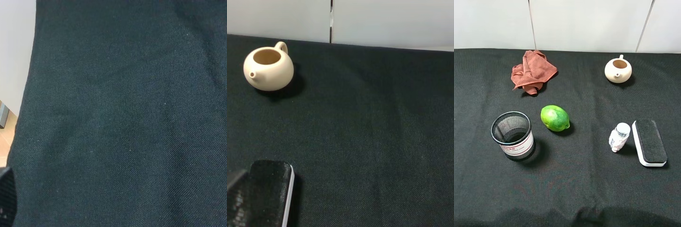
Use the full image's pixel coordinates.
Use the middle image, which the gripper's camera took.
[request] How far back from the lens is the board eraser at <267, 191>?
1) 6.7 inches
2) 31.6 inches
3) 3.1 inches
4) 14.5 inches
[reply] 4
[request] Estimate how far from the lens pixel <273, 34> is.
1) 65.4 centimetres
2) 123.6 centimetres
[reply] 1
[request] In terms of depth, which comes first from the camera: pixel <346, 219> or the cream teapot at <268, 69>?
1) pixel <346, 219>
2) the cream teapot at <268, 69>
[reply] 1
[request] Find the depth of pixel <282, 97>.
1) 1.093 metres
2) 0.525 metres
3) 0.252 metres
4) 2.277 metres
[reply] 2
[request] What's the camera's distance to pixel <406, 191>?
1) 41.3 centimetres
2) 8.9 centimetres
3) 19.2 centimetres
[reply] 1
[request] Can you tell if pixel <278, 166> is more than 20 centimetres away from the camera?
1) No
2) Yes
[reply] 2
